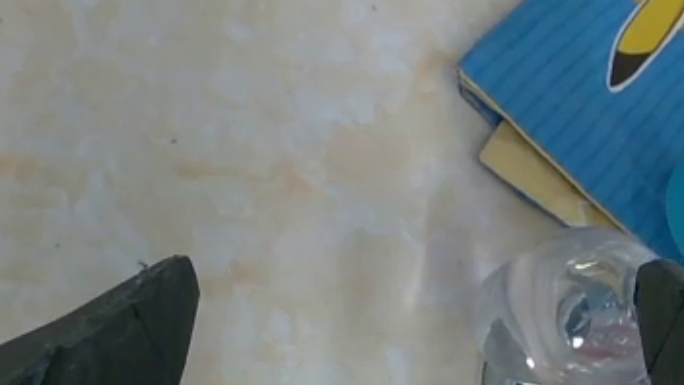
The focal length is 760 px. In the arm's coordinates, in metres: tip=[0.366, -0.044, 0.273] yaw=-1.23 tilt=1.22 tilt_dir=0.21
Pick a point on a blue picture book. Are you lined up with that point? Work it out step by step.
Blue picture book: pixel (636, 34)
Where the gripper would land, going straight down: (255, 374)
Error right in the image ≈ 0.228 m
Error up in the image ≈ 0.219 m
Image right, in the arm's axes = (cos(yaw), sin(yaw)) = (cos(-1.23), sin(-1.23)) = (0.334, -0.942)
Image up, in the arm's axes = (-sin(yaw), cos(yaw)) = (0.942, 0.334)
Move = error right × image right + error up × image up = 0.228 × (0.334, -0.942) + 0.219 × (0.942, 0.334) = (0.282, -0.142) m
Target = tip + move = (0.366, -0.044) + (0.282, -0.142) = (0.648, -0.186) m
Distance to move = √(0.282² + (-0.142)²) = 0.316 m
Lined up (within 0.02 m)? 0.316 ≥ 0.02, so no
